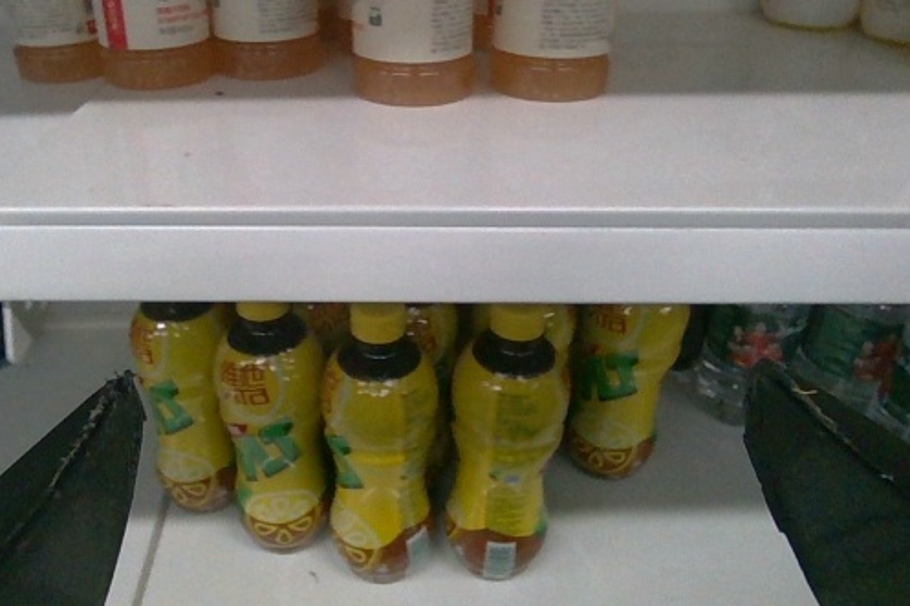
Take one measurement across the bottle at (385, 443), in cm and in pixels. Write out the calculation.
Real size ≈ 5.9 cm
Edges: (328, 443), (431, 443)
Size in pixels = 431 − 328 = 103 px
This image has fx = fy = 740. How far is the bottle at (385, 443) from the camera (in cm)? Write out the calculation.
Depth = focal length × real size / size in pixels = 740 × 5.9 / 103 = 42.4 cm
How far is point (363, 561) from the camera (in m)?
0.459
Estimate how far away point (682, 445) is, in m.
0.578
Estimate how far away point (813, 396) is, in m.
0.089
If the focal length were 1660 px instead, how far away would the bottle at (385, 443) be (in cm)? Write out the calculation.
Depth = focal length × real size / size in pixels = 1660 × 5.9 / 103 = 95.1 cm
